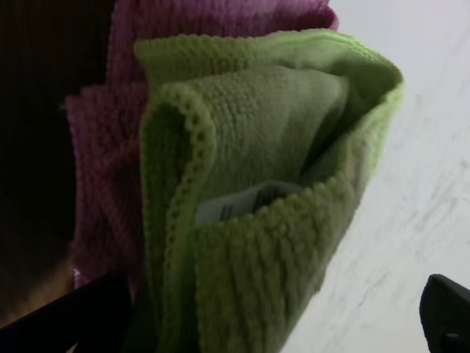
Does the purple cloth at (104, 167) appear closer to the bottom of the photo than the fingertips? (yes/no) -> no
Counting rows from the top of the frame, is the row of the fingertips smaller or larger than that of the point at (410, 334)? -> smaller
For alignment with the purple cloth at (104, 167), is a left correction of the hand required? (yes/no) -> yes
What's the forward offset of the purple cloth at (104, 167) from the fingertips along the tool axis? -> approximately 0.6 in
